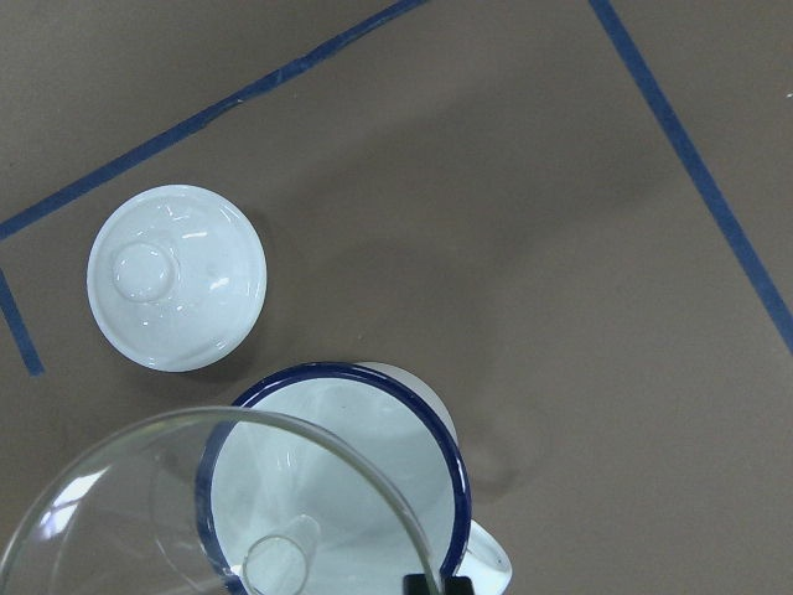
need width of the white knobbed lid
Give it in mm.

97 mm

